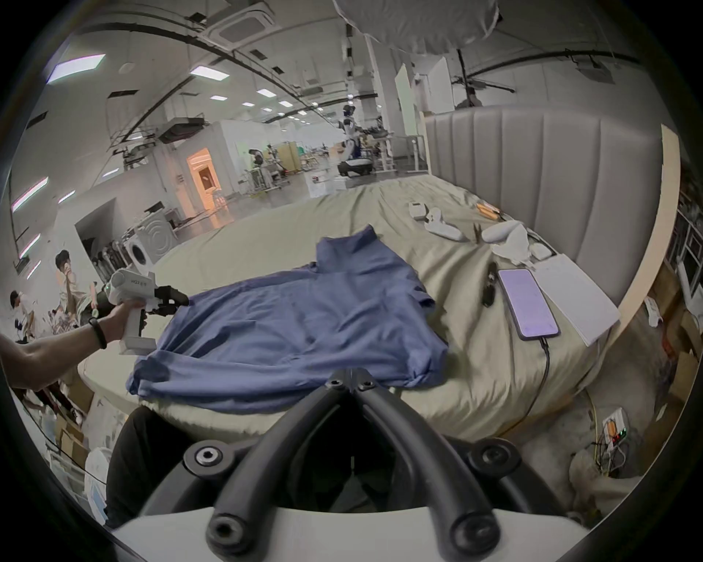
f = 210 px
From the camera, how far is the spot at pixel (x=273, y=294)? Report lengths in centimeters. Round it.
44 centimeters

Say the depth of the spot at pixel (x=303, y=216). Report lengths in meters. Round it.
0.83 meters

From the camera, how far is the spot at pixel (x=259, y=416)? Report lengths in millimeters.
230 millimeters

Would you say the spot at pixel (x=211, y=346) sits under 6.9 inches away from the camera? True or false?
false

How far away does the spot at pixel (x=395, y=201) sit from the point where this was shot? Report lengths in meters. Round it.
0.76 meters

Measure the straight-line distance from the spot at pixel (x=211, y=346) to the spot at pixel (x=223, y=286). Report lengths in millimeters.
225 millimeters

